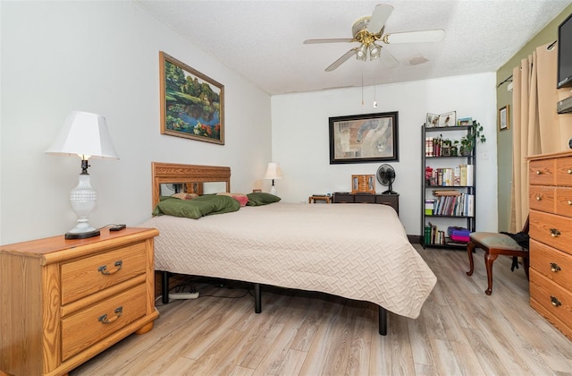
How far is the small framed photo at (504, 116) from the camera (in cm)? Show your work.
Edges: (503, 106), (504, 130)
True size ≈ 31.8 cm
Apparent size = √((504 - 503)² + (130 - 106)²) = 24 px
Focal length ≈ 260 px
Distance = focal length · true size / apparent size = 260 · 31.8 / 24 = 344.5 cm
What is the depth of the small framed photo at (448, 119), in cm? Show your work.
Edges: (437, 121), (456, 121)
True size ≈ 27.6 cm
Apparent size = 456 - 437 = 19 px
Distance = focal length · true size / apparent size = 260 · 27.6 / 19 = 377.7 cm
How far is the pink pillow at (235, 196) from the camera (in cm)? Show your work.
Edges: (218, 193), (245, 206)
True size ≈ 35.9 cm
Apparent size = √((245 - 218)² + (206 - 193)²) = 30 px
Distance = focal length · true size / apparent size = 260 · 35.9 / 30 = 311.1 cm
